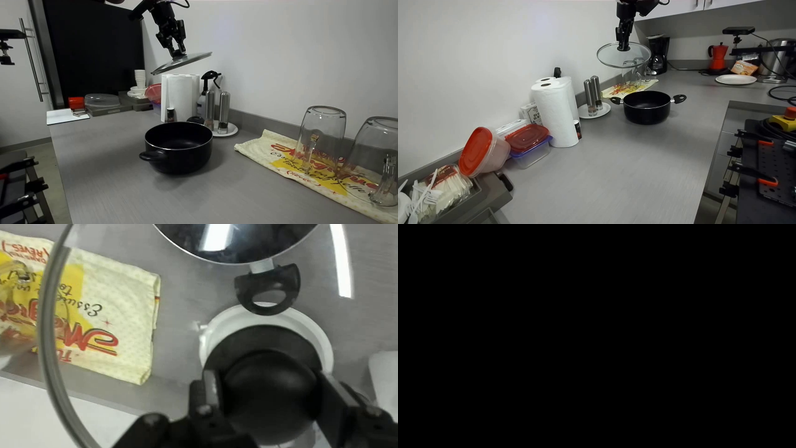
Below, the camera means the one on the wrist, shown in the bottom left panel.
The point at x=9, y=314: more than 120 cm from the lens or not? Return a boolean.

False

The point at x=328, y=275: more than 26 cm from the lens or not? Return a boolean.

True

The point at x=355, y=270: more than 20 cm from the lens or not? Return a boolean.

True

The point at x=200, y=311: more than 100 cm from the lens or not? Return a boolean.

False

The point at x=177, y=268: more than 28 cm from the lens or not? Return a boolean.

True

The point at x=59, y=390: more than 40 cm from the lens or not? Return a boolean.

False

